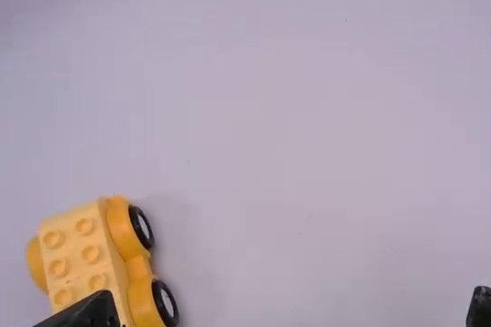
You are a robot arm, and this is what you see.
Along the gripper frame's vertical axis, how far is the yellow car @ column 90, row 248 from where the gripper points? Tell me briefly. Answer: You'd move 3.9 centimetres down.
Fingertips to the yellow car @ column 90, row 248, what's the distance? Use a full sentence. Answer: The distance from the fingertips to the yellow car is 13.5 centimetres.
